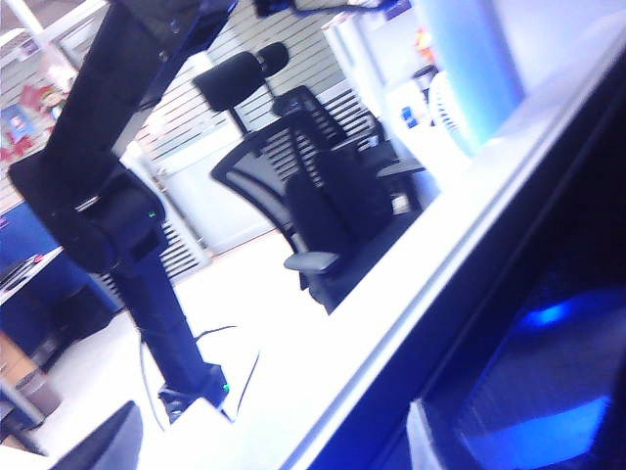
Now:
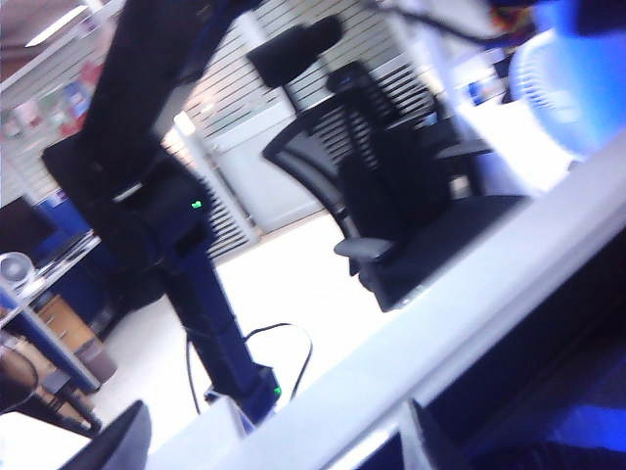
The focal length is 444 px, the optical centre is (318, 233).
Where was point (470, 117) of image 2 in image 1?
[405, 138]
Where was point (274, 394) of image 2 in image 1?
[223, 390]
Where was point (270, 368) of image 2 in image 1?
[219, 366]
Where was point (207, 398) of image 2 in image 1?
[161, 396]
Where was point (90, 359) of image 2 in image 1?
[33, 392]
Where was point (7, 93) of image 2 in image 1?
out of view
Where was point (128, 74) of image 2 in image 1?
[92, 104]
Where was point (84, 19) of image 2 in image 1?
[24, 41]
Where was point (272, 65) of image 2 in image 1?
[217, 88]
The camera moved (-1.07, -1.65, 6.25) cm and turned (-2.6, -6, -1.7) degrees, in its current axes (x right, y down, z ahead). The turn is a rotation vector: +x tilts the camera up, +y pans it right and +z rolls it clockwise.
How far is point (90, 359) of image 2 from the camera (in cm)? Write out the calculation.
Same point in image 1: (33, 392)
Lens distortion: small
Without the rotation = (33, 392) rotated by (2.6, 6, 1.7) degrees = (94, 354)
Shift in y = 354 - 359 = -5 px, too small to triangulate
Estimated depth ≈ 309.7 cm
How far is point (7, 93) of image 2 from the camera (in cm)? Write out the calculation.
Same point in image 1: out of view, so can't triangulate
Estimated depth ≈ 318.4 cm
